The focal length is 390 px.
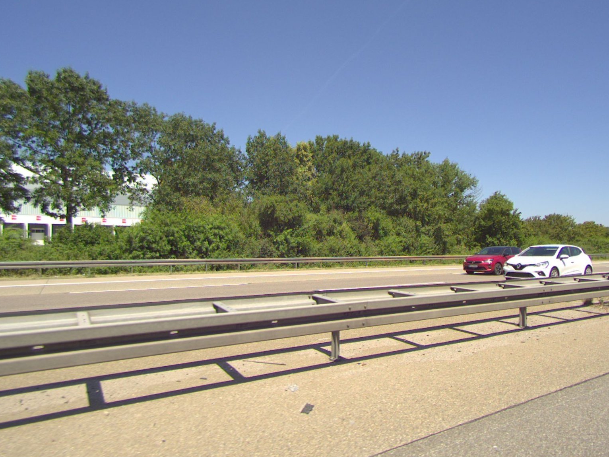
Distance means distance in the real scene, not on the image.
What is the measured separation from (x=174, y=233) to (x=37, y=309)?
15.0 meters

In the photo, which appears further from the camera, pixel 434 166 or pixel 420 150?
pixel 434 166

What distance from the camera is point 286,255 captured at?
24896 millimetres

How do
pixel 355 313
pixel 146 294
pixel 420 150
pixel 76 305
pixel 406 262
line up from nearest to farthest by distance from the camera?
1. pixel 355 313
2. pixel 76 305
3. pixel 146 294
4. pixel 406 262
5. pixel 420 150

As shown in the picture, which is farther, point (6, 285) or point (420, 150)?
point (420, 150)

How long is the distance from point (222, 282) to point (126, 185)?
86.6 feet

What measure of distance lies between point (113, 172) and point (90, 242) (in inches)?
760

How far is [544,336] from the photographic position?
5969 millimetres

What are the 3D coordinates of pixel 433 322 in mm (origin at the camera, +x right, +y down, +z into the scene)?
(2221, 1557, 6801)

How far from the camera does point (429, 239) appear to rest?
35964mm

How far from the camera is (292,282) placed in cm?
1422

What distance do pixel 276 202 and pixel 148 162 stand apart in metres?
14.1

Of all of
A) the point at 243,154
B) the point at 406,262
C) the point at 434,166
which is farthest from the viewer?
the point at 434,166

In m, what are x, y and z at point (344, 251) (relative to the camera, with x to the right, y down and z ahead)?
(3.17, 1.77, 31.06)

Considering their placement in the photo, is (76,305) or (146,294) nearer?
(76,305)

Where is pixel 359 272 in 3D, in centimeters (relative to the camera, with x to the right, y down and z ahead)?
(274, 209, 1951)

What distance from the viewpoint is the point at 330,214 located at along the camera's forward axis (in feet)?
105

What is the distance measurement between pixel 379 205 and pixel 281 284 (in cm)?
2589

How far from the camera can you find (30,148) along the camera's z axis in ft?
95.8

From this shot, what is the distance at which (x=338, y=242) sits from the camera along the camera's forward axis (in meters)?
30.3

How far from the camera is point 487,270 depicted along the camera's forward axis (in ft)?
67.5

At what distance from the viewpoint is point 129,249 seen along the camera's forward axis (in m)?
22.7

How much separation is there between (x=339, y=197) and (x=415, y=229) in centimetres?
803
